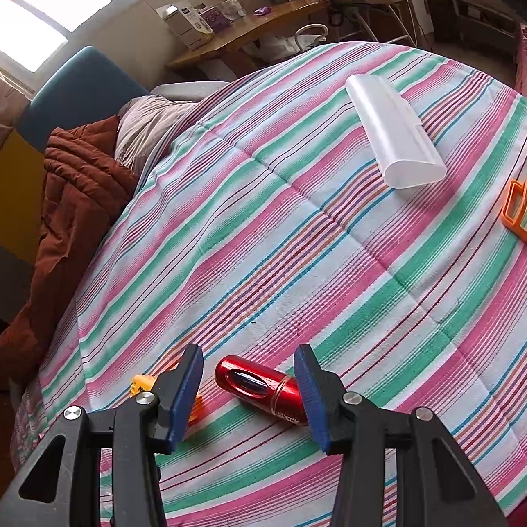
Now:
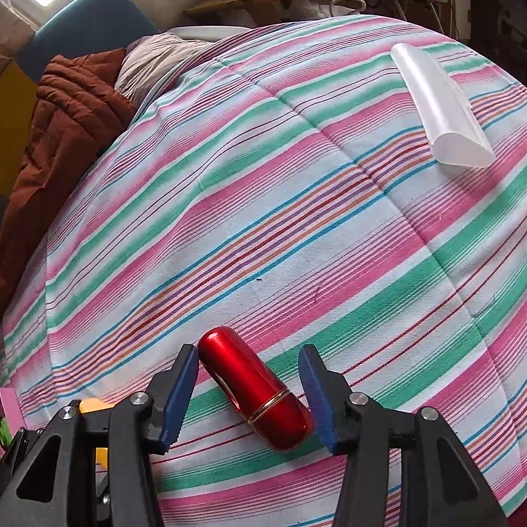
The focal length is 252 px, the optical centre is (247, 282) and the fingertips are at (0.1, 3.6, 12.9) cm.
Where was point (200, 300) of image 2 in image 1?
[210, 344]
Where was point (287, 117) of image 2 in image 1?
[263, 177]
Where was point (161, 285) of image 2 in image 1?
[179, 336]
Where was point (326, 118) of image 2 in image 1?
[295, 171]
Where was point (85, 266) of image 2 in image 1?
[115, 324]
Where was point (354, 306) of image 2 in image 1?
[328, 333]
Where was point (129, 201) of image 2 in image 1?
[145, 266]
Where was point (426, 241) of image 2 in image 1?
[386, 267]
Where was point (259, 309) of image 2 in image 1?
[256, 345]
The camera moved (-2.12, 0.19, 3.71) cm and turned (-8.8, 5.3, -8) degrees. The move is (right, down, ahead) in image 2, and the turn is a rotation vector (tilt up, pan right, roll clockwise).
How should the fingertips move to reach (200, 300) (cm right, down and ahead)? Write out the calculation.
Match in image 1: (210, 344)
Lens distortion: small
With the camera's turn undone = (210, 344) rotated by (8.8, -5.3, 8) degrees = (181, 298)
Parallax in x = 181 − 200 = -19 px
Pixels from centre = 181 − 247 = -66 px
Depth = (focal length × move right − pixels from centre × move ahead) ÷ parallax = (252 × (-2.12) − (-66) × 3.71) ÷ (-19) = (-534.24 − (-244.86)) ÷ (-19) = -289.38 ÷ (-19) = 15.2 cm
Right of the camera = (x − centre x) × depth ÷ focal length = (200 − 247) × 15.2 ÷ 252 = -2.8 cm
Down from the camera = (y − centre y) × depth ÷ focal length = (300 − 282) × 15.2 ÷ 252 = 1.1 cm
Offset = (right, down, depth) − fingertips = (-2.8, 1.1, 15.2) − (0.1, 3.6, 12.9) = (-2.9, -2.5, 2.3) cm
If I closed now, would that point be between the fingertips? no
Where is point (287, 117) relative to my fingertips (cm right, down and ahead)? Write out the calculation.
Match in image 1: (263, 177)
Lens distortion: too large to triangulate
Depth ≈ 17.0 cm
Right of the camera ≈ 3.2 cm
Down from the camera ≈ -13.3 cm
Offset = (right, down, depth) − fingertips = (3.2, -13.3, 17.0) − (0.1, 3.6, 12.9) = (3.1, -16.9, 4.1) cm
If I closed now, would that point be between the fingertips? no
